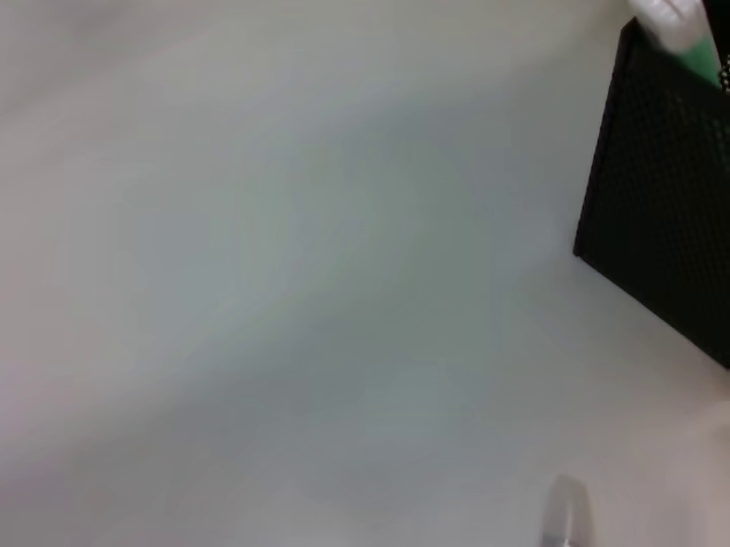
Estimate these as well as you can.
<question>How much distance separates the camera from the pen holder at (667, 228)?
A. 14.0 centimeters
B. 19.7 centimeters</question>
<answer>B</answer>
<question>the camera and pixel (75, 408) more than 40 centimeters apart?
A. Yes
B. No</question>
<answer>B</answer>
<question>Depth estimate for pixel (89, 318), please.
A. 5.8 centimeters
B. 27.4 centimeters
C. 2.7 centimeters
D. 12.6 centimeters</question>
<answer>B</answer>
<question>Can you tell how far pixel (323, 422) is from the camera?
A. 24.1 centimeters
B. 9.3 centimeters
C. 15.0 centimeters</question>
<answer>A</answer>
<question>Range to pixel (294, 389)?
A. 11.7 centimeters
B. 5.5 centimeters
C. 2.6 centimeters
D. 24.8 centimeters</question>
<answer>D</answer>
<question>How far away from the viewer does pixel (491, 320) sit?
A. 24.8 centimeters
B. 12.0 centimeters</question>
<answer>A</answer>
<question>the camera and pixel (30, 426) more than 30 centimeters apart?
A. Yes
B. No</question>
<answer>B</answer>
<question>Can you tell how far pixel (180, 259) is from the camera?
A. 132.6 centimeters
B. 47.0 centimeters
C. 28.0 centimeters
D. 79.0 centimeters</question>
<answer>C</answer>
